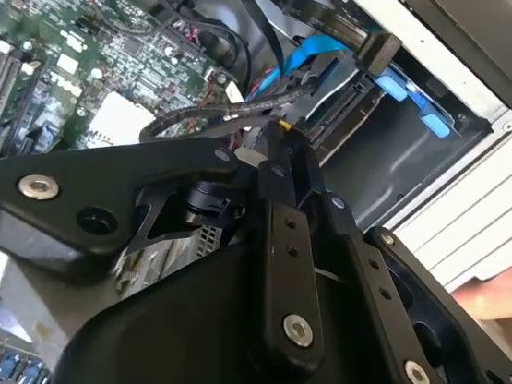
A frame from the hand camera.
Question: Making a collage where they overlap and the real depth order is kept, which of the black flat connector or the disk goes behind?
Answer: The disk.

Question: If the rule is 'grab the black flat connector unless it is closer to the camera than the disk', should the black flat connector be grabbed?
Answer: No.

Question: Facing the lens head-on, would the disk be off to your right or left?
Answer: Left.

